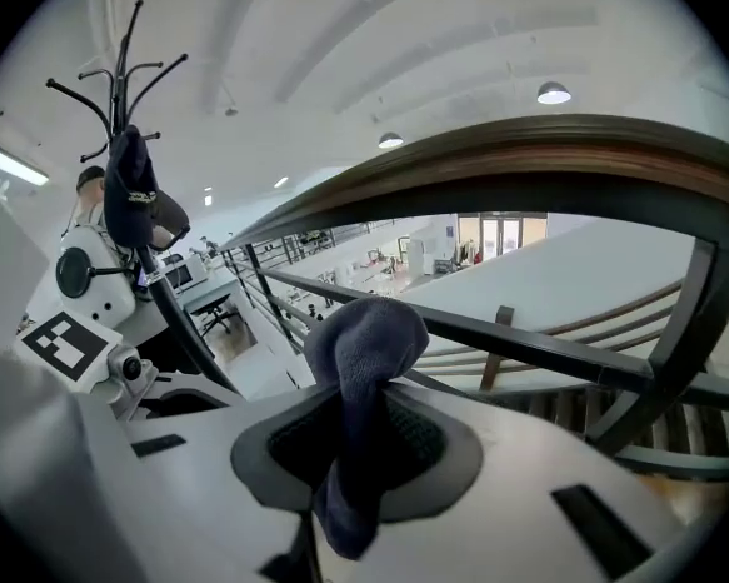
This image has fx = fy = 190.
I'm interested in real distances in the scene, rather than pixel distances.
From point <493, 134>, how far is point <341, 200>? 18.6 cm.
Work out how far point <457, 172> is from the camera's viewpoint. 13.0 cm.
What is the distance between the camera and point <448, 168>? 13.3 cm.
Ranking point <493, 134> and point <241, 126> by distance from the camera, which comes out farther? Point <241, 126>.
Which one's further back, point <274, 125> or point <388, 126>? Point <388, 126>.
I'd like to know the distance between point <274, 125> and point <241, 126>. 80.9 cm.
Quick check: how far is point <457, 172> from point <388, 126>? 693.5 cm.
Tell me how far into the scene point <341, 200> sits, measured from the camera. 23.7 cm.
